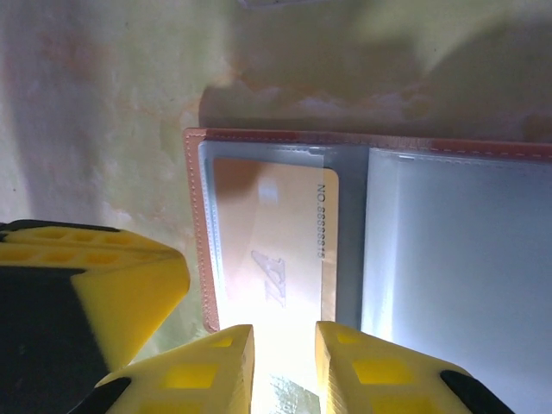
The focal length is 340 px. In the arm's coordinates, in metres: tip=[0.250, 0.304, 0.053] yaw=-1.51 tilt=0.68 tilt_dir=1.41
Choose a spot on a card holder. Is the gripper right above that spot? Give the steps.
Card holder: at (448, 250)
Going straight down, the gripper lands at: (332, 297)
Error right in the picture ≈ 0.034 m
Error up in the picture ≈ 0.025 m
Picture right, in the arm's axes = (cos(yaw), sin(yaw)) = (cos(-1.51), sin(-1.51)) = (0.061, -0.998)
Picture up, in the arm's axes = (-sin(yaw), cos(yaw)) = (0.998, 0.061)
Move = error right * picture right + error up * picture up = 0.034 * (0.061, -0.998) + 0.025 * (0.998, 0.061) = (0.027, -0.032) m
Goal = tip + move = (0.250, 0.304) + (0.027, -0.032) = (0.277, 0.272) m
Distance to move = sqrt(0.027^2 + (-0.032)^2) = 0.042 m
Lined up (within 0.02 m)? 0.042 >= 0.02, so no
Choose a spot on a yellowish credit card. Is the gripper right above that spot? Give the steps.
Yellowish credit card: at (276, 233)
Going straight down, the gripper lands at: (332, 297)
Error right in the picture ≈ -0.022 m
Error up in the picture ≈ 0.018 m
Picture right, in the arm's axes = (cos(yaw), sin(yaw)) = (cos(-1.51), sin(-1.51)) = (0.061, -0.998)
Picture up, in the arm's axes = (-sin(yaw), cos(yaw)) = (0.998, 0.061)
Move = error right * picture right + error up * picture up = -0.022 * (0.061, -0.998) + 0.018 * (0.998, 0.061) = (0.017, 0.023) m
Goal = tip + move = (0.250, 0.304) + (0.017, 0.023) = (0.267, 0.327) m
Distance to move = sqrt(0.017^2 + 0.023^2) = 0.029 m
Lined up (within 0.02 m)? 0.029 >= 0.02, so no
